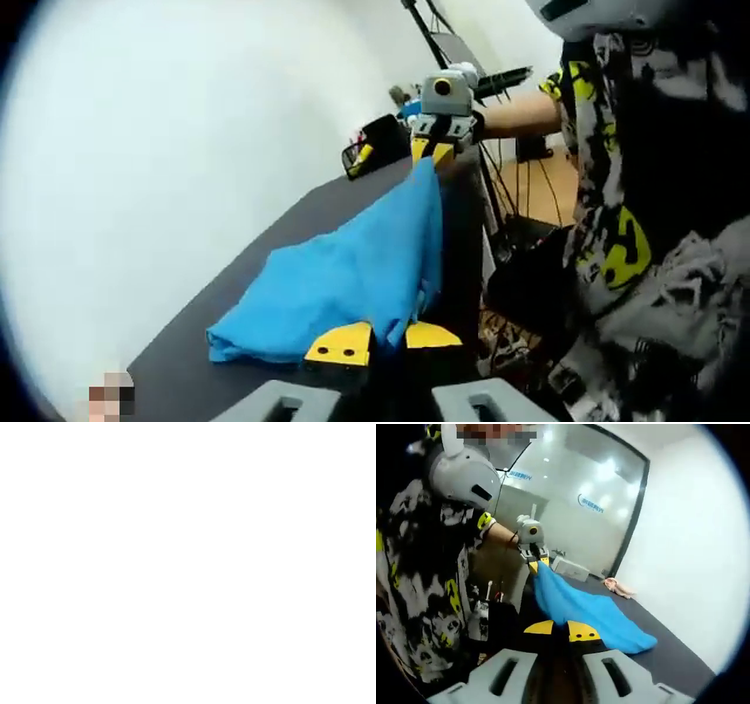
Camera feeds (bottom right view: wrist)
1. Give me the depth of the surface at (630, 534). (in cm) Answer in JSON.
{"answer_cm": 98.3}
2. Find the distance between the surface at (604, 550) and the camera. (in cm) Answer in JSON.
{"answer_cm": 102.6}
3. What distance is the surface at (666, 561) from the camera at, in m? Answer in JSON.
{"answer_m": 0.559}
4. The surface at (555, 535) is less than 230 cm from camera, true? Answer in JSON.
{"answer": true}
